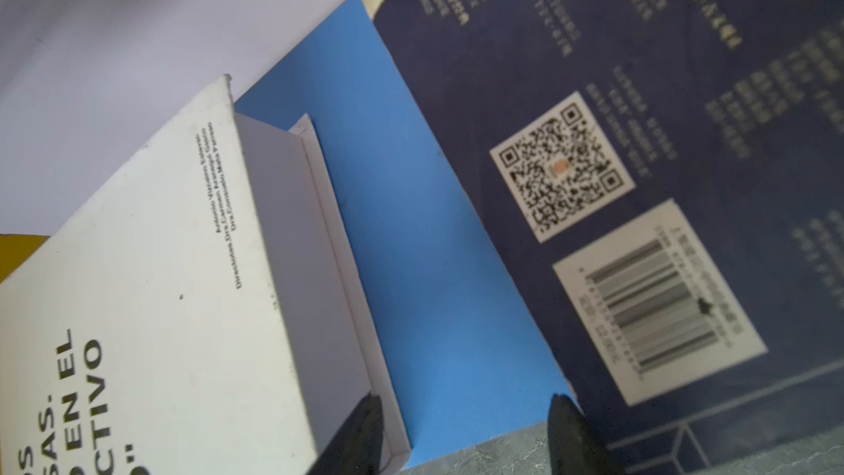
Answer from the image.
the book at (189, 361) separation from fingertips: 10.8 centimetres
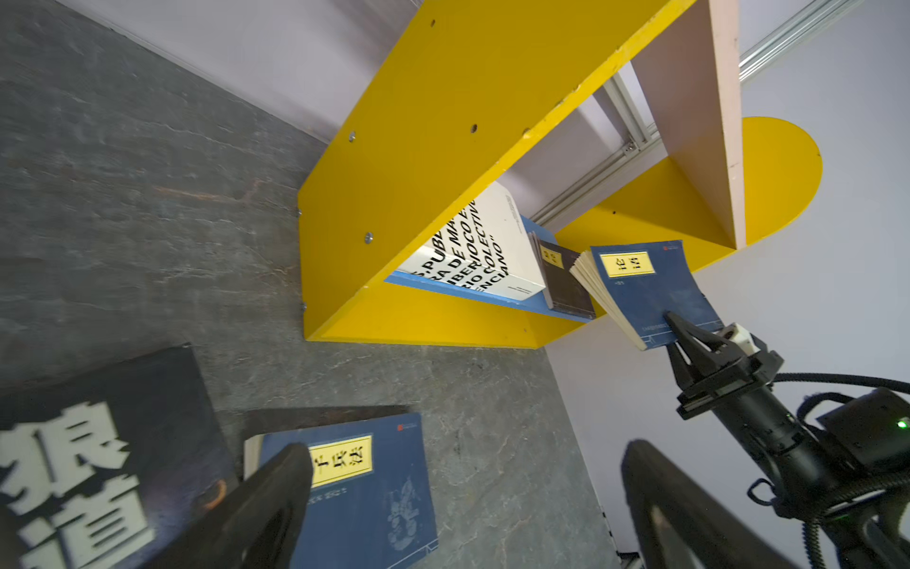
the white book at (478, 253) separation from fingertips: 25.0 centimetres
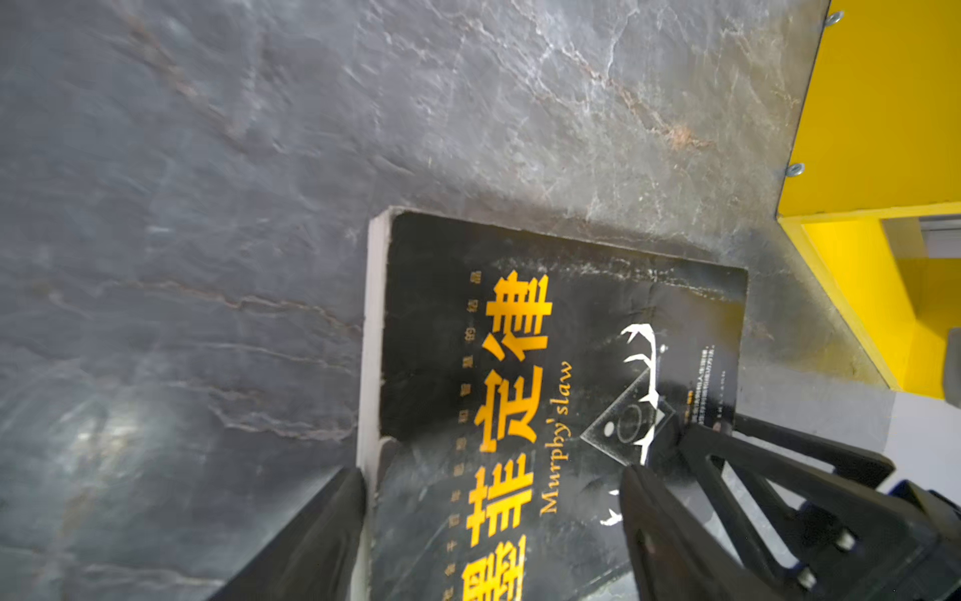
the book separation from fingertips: 4.7 centimetres
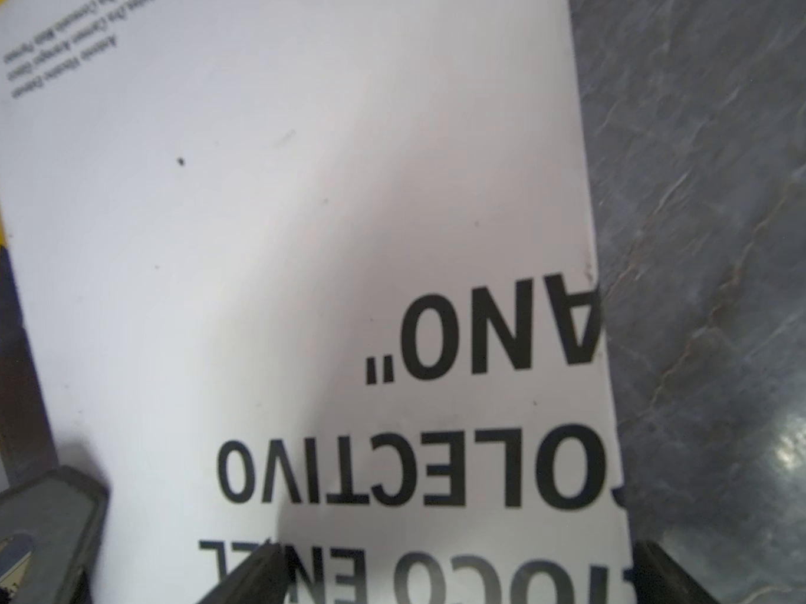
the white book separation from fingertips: 8.9 centimetres
